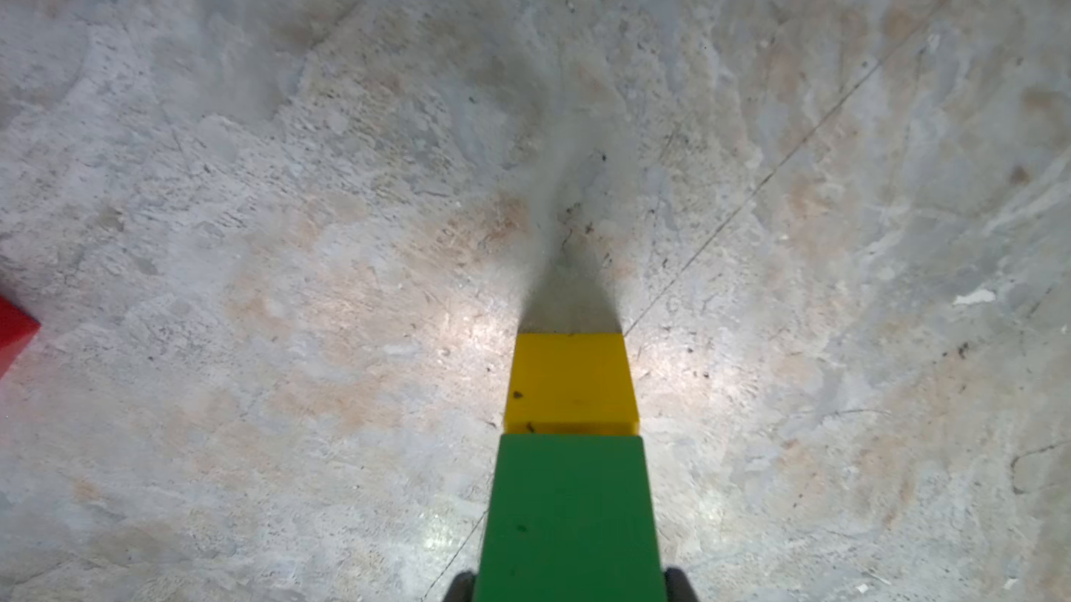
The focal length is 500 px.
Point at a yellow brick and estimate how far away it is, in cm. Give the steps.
Position in the image: (571, 379)
Edge pixels: (509, 384), (632, 384)
Apparent span = 632 - 509 = 123 px
True span ≈ 3.1 cm
Distance = focal length * true span / apparent span = 500 * 3.1 / 123 = 12.6 cm
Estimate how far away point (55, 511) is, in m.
0.181
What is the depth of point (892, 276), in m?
0.142
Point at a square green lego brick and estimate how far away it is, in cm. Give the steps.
Position in the image: (571, 592)
Edge pixels: (476, 583), (664, 587)
Apparent span = sqrt((664 - 476)^2 + (587 - 583)^2) = 188 px
True span ≈ 3.1 cm
Distance = focal length * true span / apparent span = 500 * 3.1 / 188 = 8.2 cm
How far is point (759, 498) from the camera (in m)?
0.180
